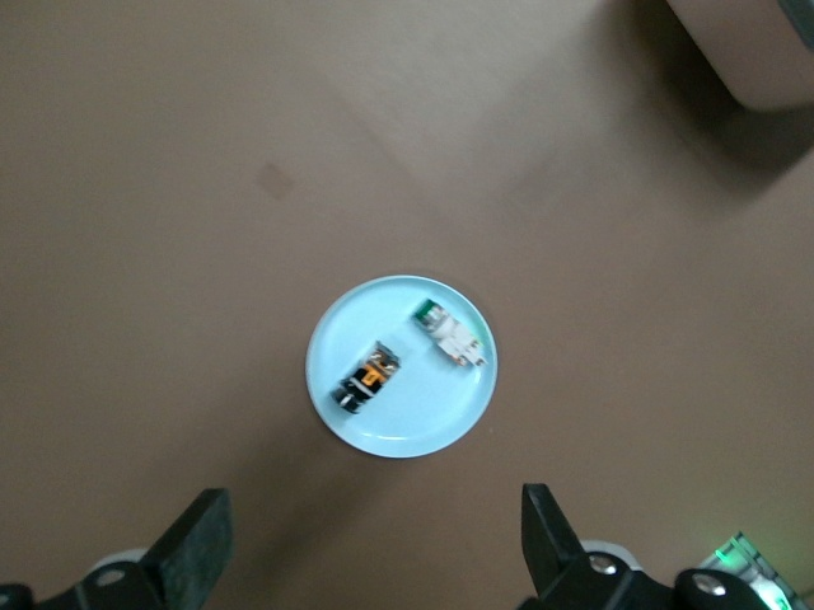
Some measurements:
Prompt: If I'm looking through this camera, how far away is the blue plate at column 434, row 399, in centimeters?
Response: Close to 50.3 cm.

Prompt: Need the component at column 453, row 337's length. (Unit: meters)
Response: That's around 0.078 m.

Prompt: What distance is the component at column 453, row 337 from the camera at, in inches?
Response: The depth is 18.1 in.

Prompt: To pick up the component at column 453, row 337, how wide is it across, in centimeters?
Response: It's about 2.8 cm across.

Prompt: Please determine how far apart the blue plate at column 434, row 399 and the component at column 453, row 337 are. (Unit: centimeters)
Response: Estimated: 8.1 cm.

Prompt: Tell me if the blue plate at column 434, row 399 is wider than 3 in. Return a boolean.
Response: True

